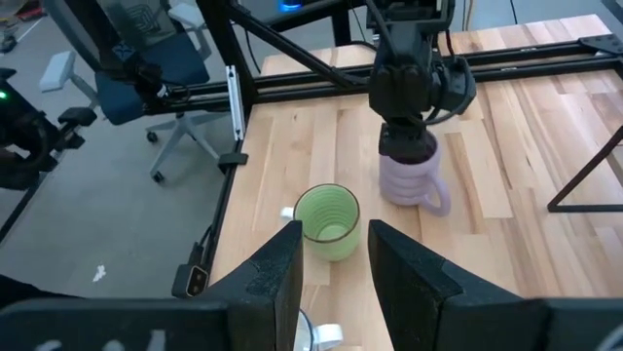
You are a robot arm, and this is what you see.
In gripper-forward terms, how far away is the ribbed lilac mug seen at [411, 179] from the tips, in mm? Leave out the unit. 326
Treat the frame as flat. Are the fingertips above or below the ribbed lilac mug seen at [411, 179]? below
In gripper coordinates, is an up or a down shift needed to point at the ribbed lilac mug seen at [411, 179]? down
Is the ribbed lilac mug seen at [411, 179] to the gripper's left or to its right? right
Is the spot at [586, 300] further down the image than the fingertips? yes
